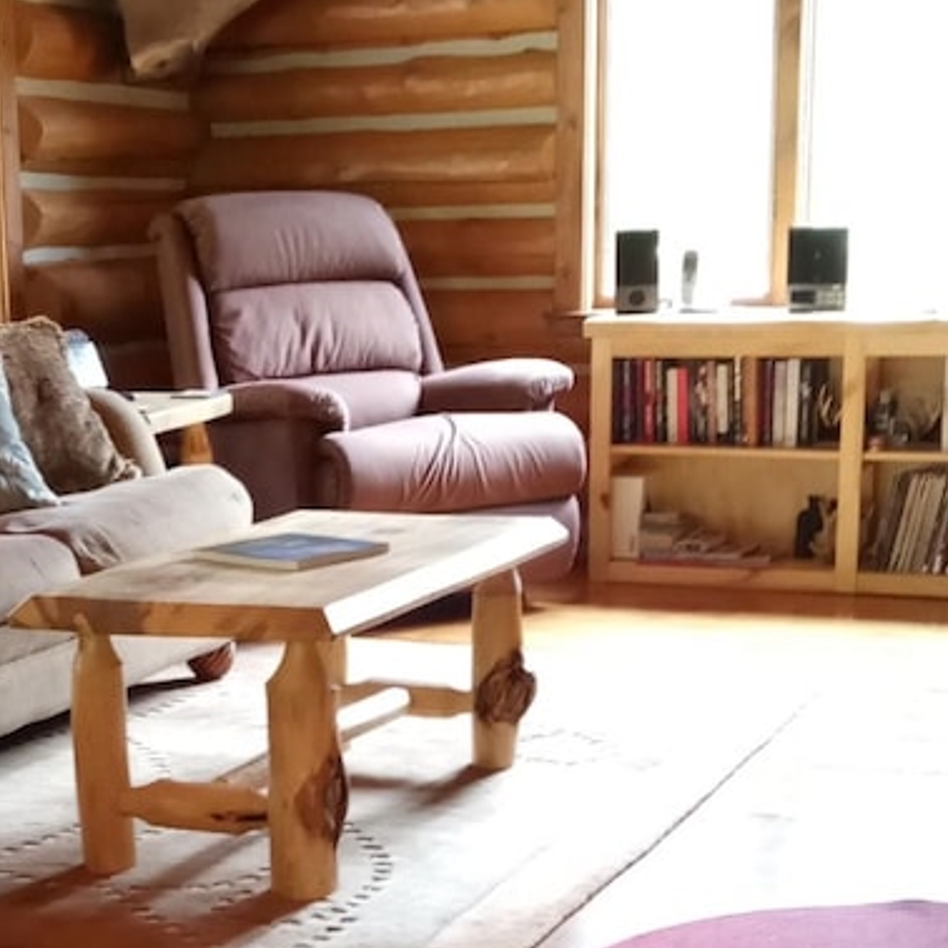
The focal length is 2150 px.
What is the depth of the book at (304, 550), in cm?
377.2
